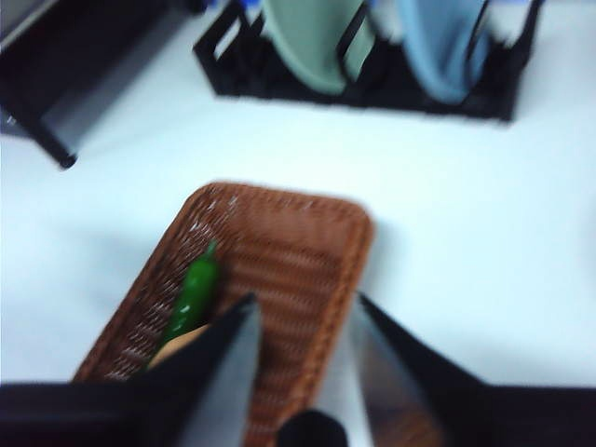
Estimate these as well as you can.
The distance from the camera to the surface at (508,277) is 36.9 centimetres.
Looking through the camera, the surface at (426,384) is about 7.8 centimetres away.
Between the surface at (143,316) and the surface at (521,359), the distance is 31.7 centimetres.
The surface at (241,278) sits 41.8 centimetres from the camera.
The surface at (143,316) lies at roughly 37.6 centimetres from the camera.
